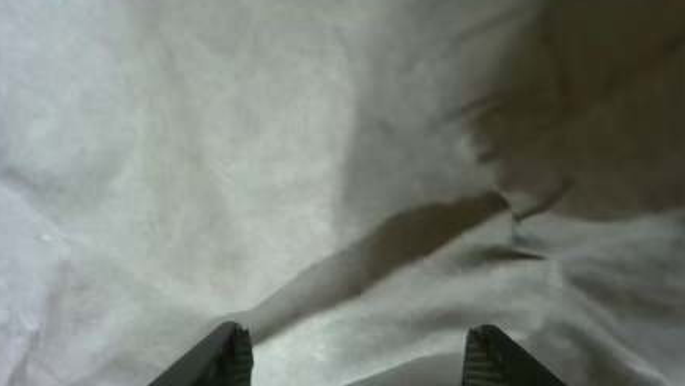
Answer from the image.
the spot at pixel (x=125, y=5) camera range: 13.3 cm
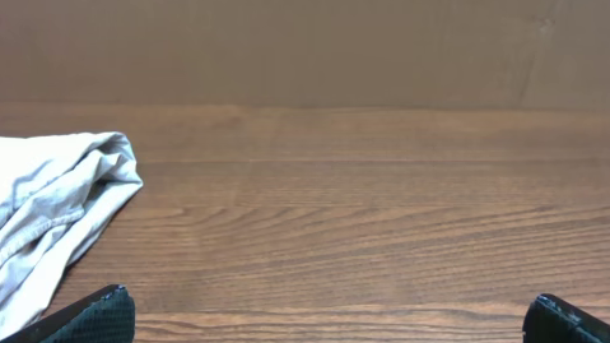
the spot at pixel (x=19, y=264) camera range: 30.1 cm
